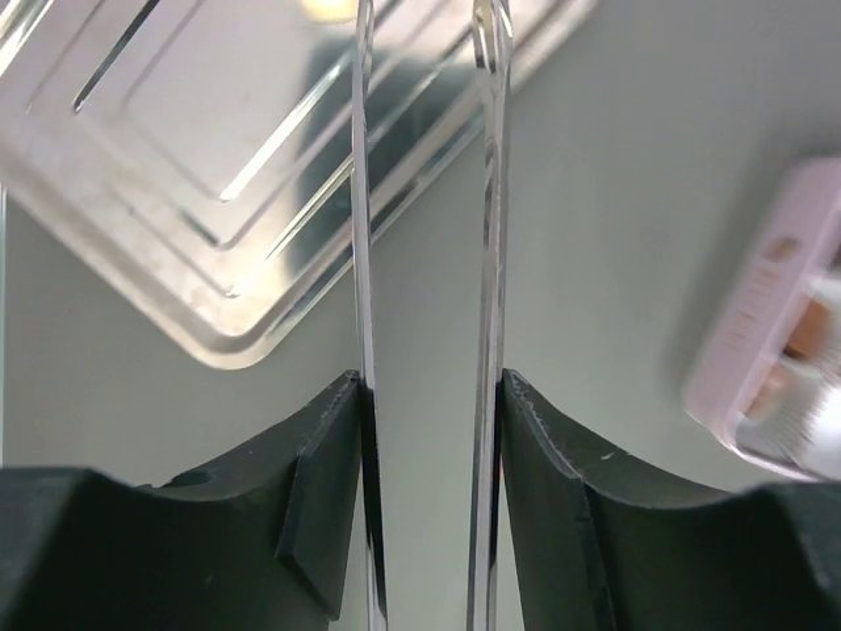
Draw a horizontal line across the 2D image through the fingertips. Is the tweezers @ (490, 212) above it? Yep.
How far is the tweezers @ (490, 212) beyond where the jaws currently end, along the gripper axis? 18 centimeters.
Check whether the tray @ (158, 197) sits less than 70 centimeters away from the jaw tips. Yep.
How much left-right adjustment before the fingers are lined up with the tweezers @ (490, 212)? Right by 4 centimeters.
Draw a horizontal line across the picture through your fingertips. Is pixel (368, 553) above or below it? Below.
